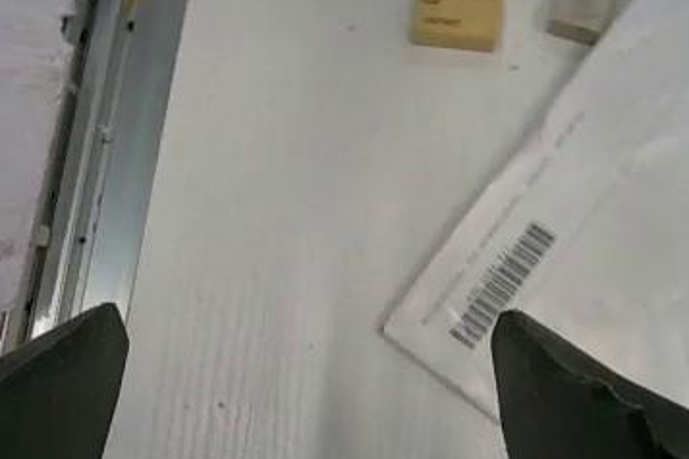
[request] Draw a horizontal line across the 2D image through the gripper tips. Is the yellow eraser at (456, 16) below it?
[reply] No.
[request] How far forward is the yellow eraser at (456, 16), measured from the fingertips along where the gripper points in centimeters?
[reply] 16.8 centimetres.
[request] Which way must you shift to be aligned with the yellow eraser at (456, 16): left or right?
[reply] From what I can see, right.
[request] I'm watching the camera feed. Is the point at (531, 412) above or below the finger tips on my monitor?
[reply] In the image, the point at (531, 412) is below the finger tips.
